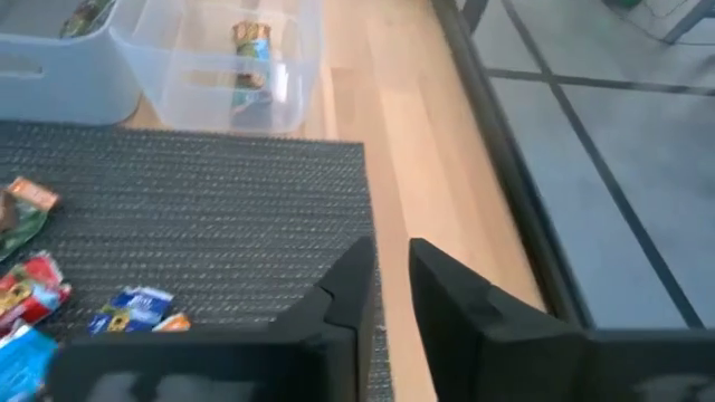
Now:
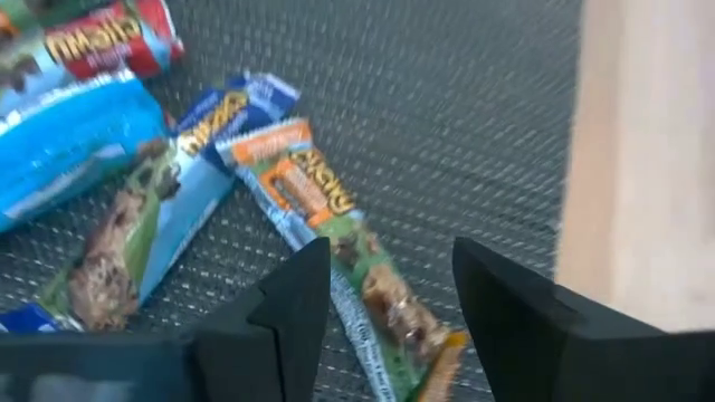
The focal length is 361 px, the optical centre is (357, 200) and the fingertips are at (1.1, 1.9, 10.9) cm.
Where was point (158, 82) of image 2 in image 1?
[51, 319]
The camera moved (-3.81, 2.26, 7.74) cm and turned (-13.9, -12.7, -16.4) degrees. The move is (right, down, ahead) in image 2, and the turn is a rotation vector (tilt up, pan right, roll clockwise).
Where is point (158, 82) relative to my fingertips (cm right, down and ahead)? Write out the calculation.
Match in image 1: (51, 319)
Lens distortion: small
Corrected for the turn = (51, 319) rotated by (13.9, 12.7, 16.4) degrees = (166, 153)
Shift in y = 153 - 82 = 71 px
Pixels from centre = 153 - 200 = -47 px
Depth = (focal length * move down - pixels from centre * move ahead) / shift = (361 * 2.26 - (-47) * 7.74) / 71 = (815.86 - (-363.78)) / 71 = 1179.64 / 71 = 16.6 cm
Right of the camera ≈ -9.3 cm
Down from the camera ≈ -5.5 cm
Offset = (right, down, depth) - fingertips = (-9.3, -5.5, 16.6) - (1.1, 1.9, 10.9) = (-10.4, -7.4, 5.7) cm
Between the fingers? no
